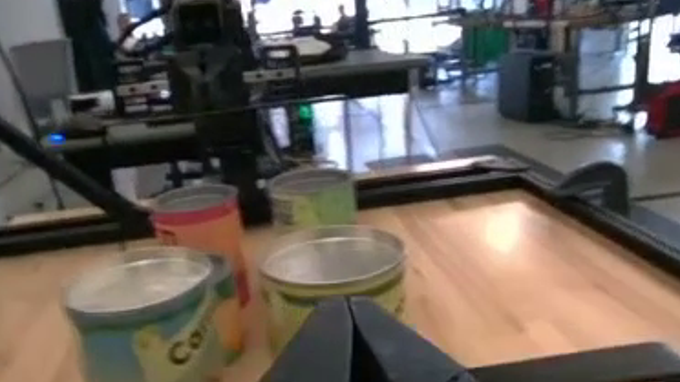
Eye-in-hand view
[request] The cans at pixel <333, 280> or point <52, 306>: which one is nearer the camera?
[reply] the cans at pixel <333, 280>
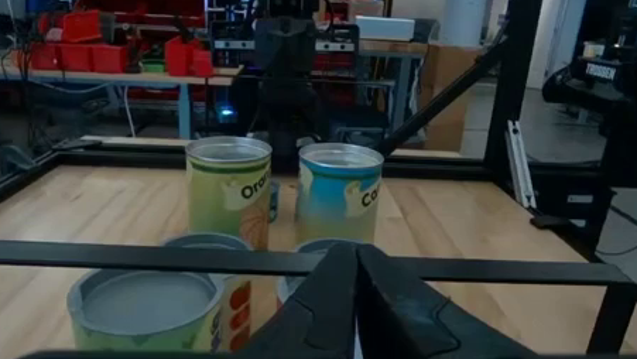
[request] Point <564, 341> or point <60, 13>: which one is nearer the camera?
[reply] point <564, 341>
